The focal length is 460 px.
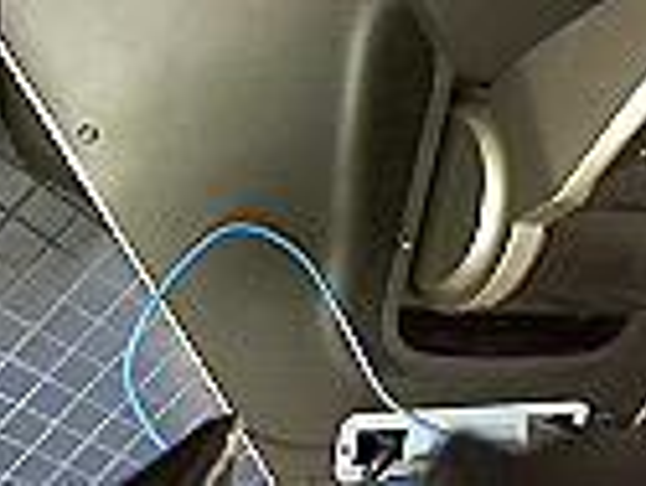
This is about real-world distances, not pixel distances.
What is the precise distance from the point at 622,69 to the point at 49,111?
25.5 centimetres

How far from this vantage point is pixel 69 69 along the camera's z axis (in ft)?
0.756

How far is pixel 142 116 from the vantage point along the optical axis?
0.245 meters

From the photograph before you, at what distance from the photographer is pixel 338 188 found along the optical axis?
0.282 meters

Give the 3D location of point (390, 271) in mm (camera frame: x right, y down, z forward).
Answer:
(40, 17, 276)

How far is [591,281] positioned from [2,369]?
63.1 cm

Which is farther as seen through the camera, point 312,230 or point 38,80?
point 312,230

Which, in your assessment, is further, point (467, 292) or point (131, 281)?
point (131, 281)

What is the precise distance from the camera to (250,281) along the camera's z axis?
0.280 metres

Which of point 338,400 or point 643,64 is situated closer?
point 643,64

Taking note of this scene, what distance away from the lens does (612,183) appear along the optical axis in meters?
0.190

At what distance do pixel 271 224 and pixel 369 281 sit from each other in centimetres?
7.0

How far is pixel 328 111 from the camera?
0.907 feet

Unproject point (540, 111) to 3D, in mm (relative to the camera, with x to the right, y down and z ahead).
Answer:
(95, -58, 208)

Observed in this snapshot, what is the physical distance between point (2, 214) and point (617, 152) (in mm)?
565

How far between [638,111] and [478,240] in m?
0.083

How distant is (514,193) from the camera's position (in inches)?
8.56

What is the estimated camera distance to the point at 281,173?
27.3cm

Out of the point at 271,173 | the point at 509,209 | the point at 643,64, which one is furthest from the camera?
the point at 271,173

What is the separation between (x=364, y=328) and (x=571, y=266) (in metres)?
0.126

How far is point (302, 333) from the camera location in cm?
29.8

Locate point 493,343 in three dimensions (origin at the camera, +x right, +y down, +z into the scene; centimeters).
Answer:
(12.0, 7.1, 33.0)

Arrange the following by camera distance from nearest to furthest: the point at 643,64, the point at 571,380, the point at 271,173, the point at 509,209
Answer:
1. the point at 643,64
2. the point at 509,209
3. the point at 271,173
4. the point at 571,380
